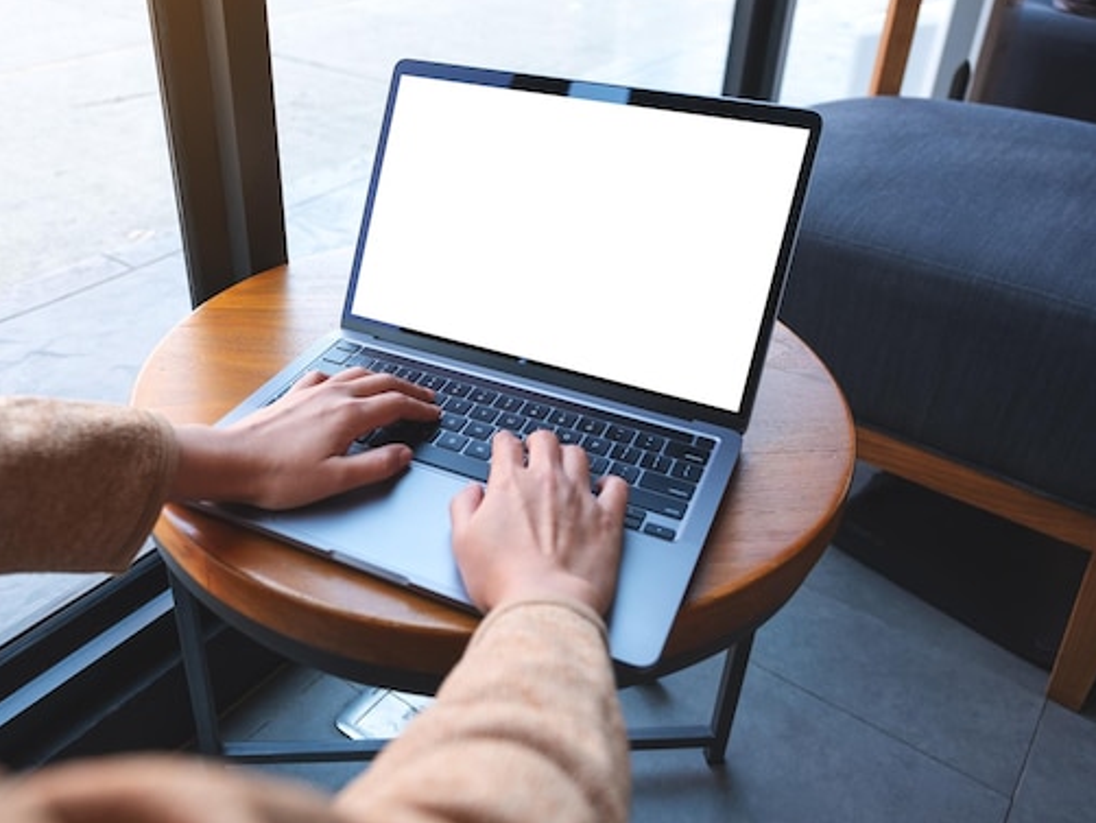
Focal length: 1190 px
Q: How far is the blank white laptop screen @ (x=579, y=234) from me, looking through this camera in inches? Answer in JSON.
A: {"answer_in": 32.4}
Q: Say the depth of the point at (x=466, y=428). Measure in inches. Answer in JSON.
A: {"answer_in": 30.7}
Q: Camera distance of the laptop keyboard @ (x=522, y=415) in inches? Answer in JSON.
A: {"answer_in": 31.3}
Q: How far from the camera would you say the point at (x=18, y=671) is in inches? Answer in JSON.
A: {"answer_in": 41.1}
Q: Depth reading at the laptop @ (x=560, y=311) in inches? Answer in JSON.
A: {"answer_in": 32.7}
Q: Distance, the laptop @ (x=560, y=311) to the laptop keyboard @ (x=522, y=415) in inches? Answer in JSON.
A: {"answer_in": 3.3}
